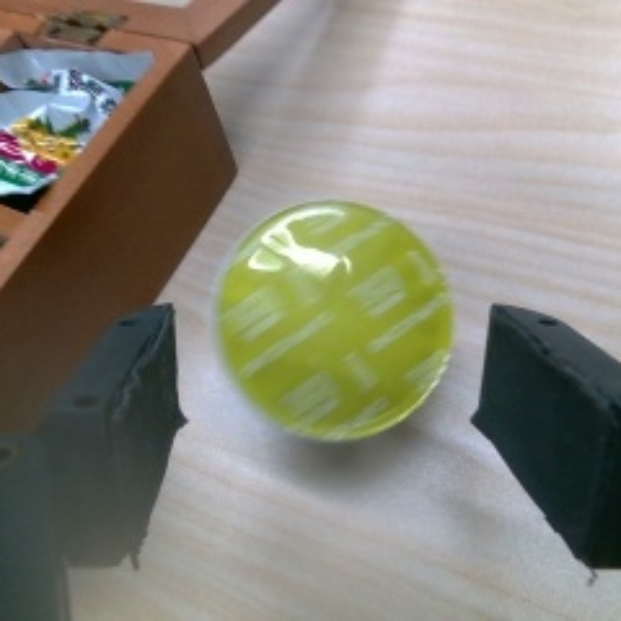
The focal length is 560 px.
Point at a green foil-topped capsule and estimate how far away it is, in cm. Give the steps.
Pixel: (335, 316)
Endpoints: (336, 203), (336, 441)
Size in pixels = 441 - 203 = 238 px
Physical size ≈ 5.2 cm
Depth = focal length × physical size / size in pixels = 560 × 5.2 / 238 = 12.2 cm
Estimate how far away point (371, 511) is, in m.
0.14
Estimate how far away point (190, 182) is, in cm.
17.1
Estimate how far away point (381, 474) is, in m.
0.14
